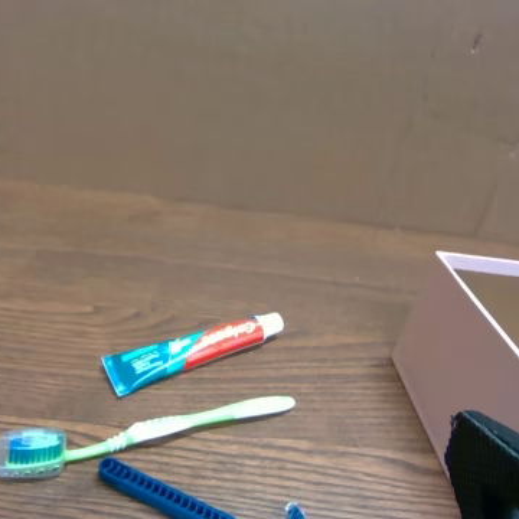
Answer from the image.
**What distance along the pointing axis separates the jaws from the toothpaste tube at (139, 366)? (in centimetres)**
Close to 19 cm.

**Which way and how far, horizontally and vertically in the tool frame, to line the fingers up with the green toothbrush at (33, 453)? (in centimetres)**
To line the gripper up with the green toothbrush at (33, 453) in its own frame, it should move 10 cm to the left and 13 cm down.

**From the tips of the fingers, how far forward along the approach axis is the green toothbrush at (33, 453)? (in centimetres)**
About 11 cm.

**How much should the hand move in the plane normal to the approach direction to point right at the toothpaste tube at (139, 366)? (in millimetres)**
The in-plane displacement from the gripper axis to the toothpaste tube at (139, 366) amounts to 59 mm to the left and 139 mm down.

